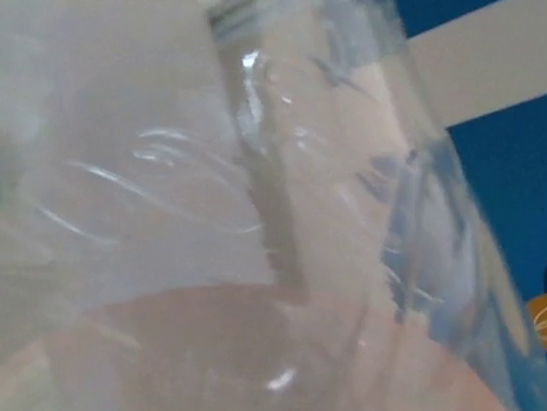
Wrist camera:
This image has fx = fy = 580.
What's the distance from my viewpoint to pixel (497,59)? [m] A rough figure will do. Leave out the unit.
0.64
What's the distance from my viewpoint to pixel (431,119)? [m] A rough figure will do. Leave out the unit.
0.66
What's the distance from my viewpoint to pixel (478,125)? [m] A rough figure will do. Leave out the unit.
0.64
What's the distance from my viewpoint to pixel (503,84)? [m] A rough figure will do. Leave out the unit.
0.64
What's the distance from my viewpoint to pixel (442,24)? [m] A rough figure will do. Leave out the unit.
0.66
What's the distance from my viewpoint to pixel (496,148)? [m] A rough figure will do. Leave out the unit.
0.64
